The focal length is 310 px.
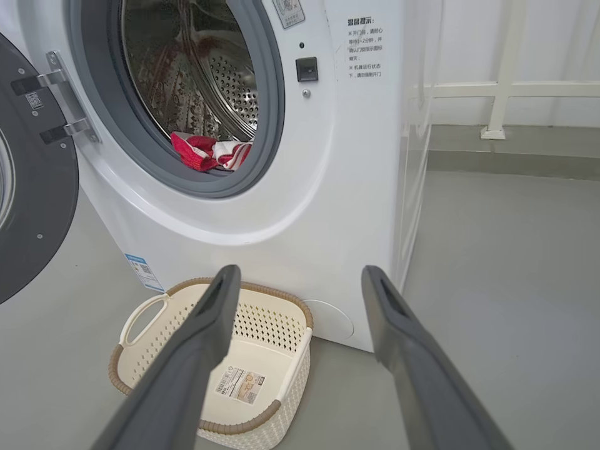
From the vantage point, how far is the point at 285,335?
51.7 centimetres

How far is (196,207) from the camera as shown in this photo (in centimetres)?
48.1

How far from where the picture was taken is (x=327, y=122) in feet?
1.019

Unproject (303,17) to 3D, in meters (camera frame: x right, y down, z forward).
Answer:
(0.003, -0.181, 0.265)

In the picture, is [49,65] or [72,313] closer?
[49,65]

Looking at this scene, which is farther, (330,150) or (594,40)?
(594,40)

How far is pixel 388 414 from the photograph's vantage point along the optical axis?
1.446ft

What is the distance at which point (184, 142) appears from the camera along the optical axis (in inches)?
19.23

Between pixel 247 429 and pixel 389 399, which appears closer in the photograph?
pixel 247 429

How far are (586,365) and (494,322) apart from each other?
131 millimetres

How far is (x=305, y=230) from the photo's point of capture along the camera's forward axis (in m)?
0.393

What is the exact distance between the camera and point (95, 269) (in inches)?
33.18

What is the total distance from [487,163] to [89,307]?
1127 millimetres

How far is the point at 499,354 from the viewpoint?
1.603ft

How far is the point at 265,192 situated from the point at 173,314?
288 millimetres

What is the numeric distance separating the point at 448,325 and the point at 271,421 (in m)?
0.354

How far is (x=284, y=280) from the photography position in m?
0.473

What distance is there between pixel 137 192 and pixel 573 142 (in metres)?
1.118

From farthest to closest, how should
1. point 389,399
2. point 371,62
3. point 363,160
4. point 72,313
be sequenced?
point 72,313 > point 389,399 > point 363,160 > point 371,62

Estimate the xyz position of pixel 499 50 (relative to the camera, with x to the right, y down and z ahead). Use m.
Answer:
(0.553, -0.484, 0.844)

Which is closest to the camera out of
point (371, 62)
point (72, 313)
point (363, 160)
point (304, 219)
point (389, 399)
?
point (371, 62)

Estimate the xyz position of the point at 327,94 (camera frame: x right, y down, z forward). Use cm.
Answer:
(2.6, -12.6, 29.5)

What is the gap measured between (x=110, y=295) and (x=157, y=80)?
52.6 cm
